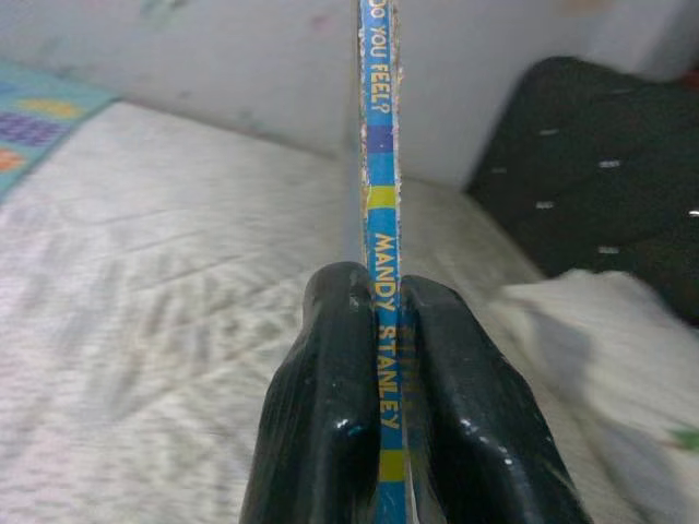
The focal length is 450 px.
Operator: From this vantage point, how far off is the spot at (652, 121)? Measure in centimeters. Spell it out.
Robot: one hundred four centimetres
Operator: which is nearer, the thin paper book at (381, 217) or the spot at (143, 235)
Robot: the thin paper book at (381, 217)
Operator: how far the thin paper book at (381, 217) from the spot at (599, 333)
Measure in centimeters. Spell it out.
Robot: eighty-four centimetres
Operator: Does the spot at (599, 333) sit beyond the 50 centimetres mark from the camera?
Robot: yes
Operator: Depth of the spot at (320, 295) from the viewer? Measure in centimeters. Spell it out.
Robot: eight centimetres
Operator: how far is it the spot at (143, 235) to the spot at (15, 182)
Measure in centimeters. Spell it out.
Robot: twenty-five centimetres
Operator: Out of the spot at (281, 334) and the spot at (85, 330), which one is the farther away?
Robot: the spot at (281, 334)
